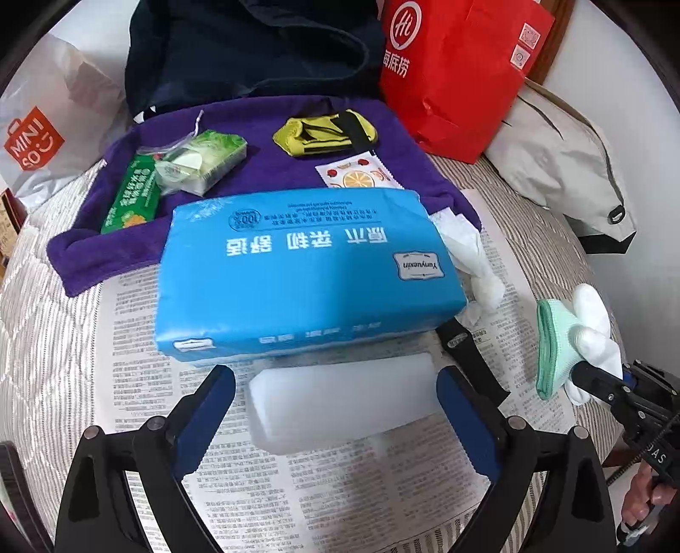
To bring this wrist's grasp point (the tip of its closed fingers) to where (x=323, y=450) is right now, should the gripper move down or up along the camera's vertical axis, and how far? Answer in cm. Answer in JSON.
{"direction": "down", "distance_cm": 5.4}

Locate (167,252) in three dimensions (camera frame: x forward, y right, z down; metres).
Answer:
(0.111, -0.085, -0.022)

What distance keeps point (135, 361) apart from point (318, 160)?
23.7cm

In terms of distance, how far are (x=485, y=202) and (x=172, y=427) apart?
1.110ft

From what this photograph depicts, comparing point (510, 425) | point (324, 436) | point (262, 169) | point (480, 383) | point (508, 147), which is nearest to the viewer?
point (510, 425)

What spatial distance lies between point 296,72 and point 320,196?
0.276 metres

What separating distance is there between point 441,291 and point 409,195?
68 mm

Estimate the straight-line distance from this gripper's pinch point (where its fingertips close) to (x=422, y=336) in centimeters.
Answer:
7.3

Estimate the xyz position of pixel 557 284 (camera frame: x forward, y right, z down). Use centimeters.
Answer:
(22.3, 26.0, -1.3)

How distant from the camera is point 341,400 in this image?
0.103 m

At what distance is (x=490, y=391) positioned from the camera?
15.5 centimetres

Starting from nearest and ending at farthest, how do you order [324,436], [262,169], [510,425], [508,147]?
[510,425] → [324,436] → [262,169] → [508,147]

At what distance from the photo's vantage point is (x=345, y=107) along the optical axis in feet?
0.869

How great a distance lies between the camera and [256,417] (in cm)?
9.6

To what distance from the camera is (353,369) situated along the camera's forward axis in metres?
0.107

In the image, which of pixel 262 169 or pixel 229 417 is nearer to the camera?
pixel 229 417

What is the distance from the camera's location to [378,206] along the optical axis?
5.46 inches

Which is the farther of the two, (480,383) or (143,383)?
(480,383)

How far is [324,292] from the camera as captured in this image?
0.113m

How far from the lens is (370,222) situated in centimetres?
13.2

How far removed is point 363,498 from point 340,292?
0.120m

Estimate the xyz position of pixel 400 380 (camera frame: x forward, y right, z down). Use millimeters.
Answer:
(110, 29, 38)

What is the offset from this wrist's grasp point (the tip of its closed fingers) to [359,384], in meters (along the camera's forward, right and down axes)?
(-0.025, 0.010, 0.003)

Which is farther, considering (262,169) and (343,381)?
(262,169)

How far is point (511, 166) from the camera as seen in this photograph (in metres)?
0.273

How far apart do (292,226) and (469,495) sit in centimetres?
20.1

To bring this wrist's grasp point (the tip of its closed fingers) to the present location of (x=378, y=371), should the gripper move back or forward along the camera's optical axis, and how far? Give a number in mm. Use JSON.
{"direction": "back", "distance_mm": 21}
